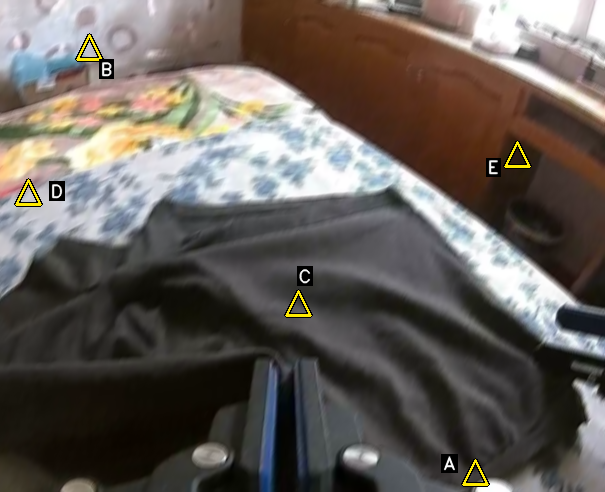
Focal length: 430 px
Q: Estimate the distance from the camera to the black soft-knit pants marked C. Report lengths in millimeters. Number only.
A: 265
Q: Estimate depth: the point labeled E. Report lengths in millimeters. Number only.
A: 1316
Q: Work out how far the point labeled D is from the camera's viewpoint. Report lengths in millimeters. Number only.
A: 334
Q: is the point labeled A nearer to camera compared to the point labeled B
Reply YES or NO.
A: YES.
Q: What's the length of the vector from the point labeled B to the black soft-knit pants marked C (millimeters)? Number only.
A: 1900
